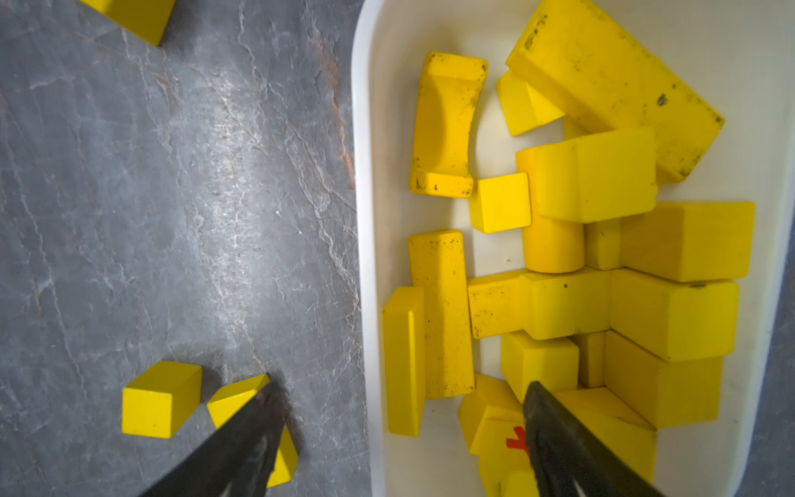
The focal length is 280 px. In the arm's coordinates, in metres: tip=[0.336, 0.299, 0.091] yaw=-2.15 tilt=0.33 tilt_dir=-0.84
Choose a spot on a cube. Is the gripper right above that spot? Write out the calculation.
Cube: at (501, 197)
Going straight down, the gripper lands at: (394, 353)
Gap right in the picture ≈ 0.052 m
Gap up in the picture ≈ 0.064 m
Picture right, in the arm's axes = (cos(yaw), sin(yaw)) = (cos(-2.15), sin(-2.15)) = (-0.547, -0.837)
Picture up, in the arm's axes = (-sin(yaw), cos(yaw)) = (0.837, -0.547)
Move = gap right · picture right + gap up · picture up = 0.052 · (-0.547, -0.837) + 0.064 · (0.837, -0.547) = (0.025, -0.079) m
Goal = tip + move = (0.336, 0.299) + (0.025, -0.079) = (0.361, 0.220) m
Distance to move = √(0.025² + (-0.079)²) = 0.083 m
Lined up (within 0.02 m)? 0.083 ≥ 0.02, so no
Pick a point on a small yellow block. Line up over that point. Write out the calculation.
Small yellow block: at (161, 397)
Going straight down, the gripper lands at: (394, 353)
Gap right in the picture ≈ -0.121 m
Gap up in the picture ≈ -0.034 m
Picture right, in the arm's axes = (cos(yaw), sin(yaw)) = (cos(-2.15), sin(-2.15)) = (-0.547, -0.837)
Picture up, in the arm's axes = (-sin(yaw), cos(yaw)) = (0.837, -0.547)
Move = gap right · picture right + gap up · picture up = -0.121 · (-0.547, -0.837) + (-0.034) · (0.837, -0.547) = (0.038, 0.120) m
Goal = tip + move = (0.336, 0.299) + (0.038, 0.120) = (0.374, 0.419) m
Distance to move = √(0.038² + 0.120²) = 0.126 m
Already lined up (within 0.02 m)? 0.126 ≥ 0.02, so no
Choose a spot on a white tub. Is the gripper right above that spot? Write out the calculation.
White tub: at (724, 44)
Going straight down, the gripper lands at: (394, 353)
Gap right in the picture ≈ 0.130 m
Gap up in the picture ≈ 0.121 m
Picture right, in the arm's axes = (cos(yaw), sin(yaw)) = (cos(-2.15), sin(-2.15)) = (-0.547, -0.837)
Picture up, in the arm's axes = (-sin(yaw), cos(yaw)) = (0.837, -0.547)
Move = gap right · picture right + gap up · picture up = 0.130 · (-0.547, -0.837) + 0.121 · (0.837, -0.547) = (0.030, -0.175) m
Goal = tip + move = (0.336, 0.299) + (0.030, -0.175) = (0.366, 0.124) m
Distance to move = √(0.030² + (-0.175)²) = 0.178 m
Lined up (within 0.02 m)? 0.178 ≥ 0.02, so no
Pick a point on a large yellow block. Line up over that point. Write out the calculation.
Large yellow block: at (454, 75)
Going straight down, the gripper lands at: (394, 353)
Gap right in the picture ≈ 0.027 m
Gap up in the picture ≈ 0.114 m
Picture right, in the arm's axes = (cos(yaw), sin(yaw)) = (cos(-2.15), sin(-2.15)) = (-0.547, -0.837)
Picture up, in the arm's axes = (-sin(yaw), cos(yaw)) = (0.837, -0.547)
Move = gap right · picture right + gap up · picture up = 0.027 · (-0.547, -0.837) + 0.114 · (0.837, -0.547) = (0.081, -0.085) m
Goal = tip + move = (0.336, 0.299) + (0.081, -0.085) = (0.417, 0.214) m
Distance to move = √(0.081² + (-0.085)²) = 0.117 m
Already lined up (within 0.02 m)? 0.117 ≥ 0.02, so no
